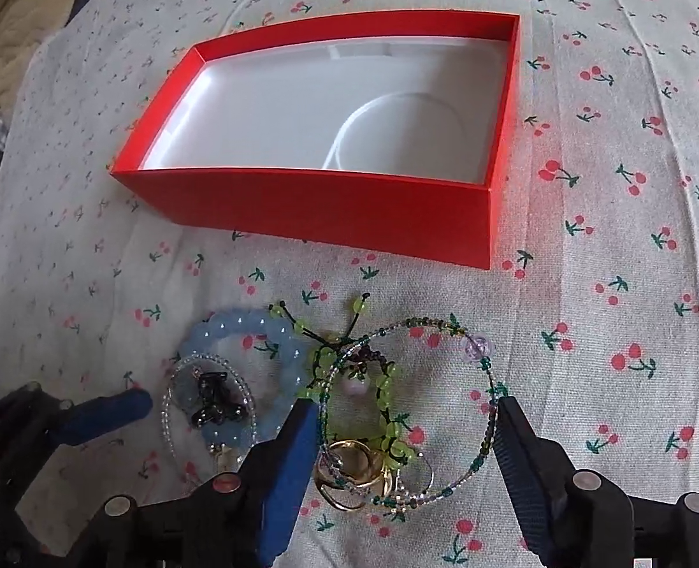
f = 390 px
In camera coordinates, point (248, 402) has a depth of 16.1 cm.
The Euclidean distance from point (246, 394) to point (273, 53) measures 16.7 cm.
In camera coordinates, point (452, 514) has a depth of 11.9 cm.
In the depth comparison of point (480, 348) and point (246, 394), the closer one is point (480, 348).
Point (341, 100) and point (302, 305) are 9.0 cm apart.
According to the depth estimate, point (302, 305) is 16.8 cm from the camera.
